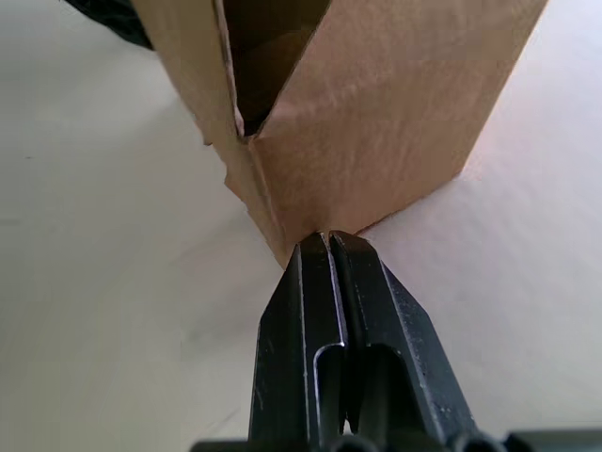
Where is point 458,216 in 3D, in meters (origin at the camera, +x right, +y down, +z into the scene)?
(0.048, -0.004, 0.113)

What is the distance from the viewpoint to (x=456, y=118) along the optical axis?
0.093 metres

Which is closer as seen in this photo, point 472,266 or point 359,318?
point 359,318

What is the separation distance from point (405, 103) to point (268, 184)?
0.111 ft

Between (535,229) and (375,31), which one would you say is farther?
(535,229)

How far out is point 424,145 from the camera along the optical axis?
0.310 feet

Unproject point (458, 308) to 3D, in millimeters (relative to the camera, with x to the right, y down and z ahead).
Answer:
(43, 22, 101)

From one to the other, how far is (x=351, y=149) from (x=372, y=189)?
0.073 ft

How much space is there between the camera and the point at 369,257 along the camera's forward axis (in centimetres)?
7.6

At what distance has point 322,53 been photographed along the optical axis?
0.061 m

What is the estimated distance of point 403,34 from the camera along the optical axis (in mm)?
65

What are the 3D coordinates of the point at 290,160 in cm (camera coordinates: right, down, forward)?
(-0.2, -1.3, 7.1)

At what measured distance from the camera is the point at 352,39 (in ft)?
0.202

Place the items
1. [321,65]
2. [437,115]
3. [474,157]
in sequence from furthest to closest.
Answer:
1. [474,157]
2. [437,115]
3. [321,65]

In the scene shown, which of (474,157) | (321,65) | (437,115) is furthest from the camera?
(474,157)

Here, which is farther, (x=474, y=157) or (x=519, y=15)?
(x=474, y=157)

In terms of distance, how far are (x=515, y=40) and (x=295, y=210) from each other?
6.1 centimetres

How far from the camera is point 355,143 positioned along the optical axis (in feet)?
0.257

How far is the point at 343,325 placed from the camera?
0.063 metres

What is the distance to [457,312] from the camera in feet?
0.329

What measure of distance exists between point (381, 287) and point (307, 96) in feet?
0.121
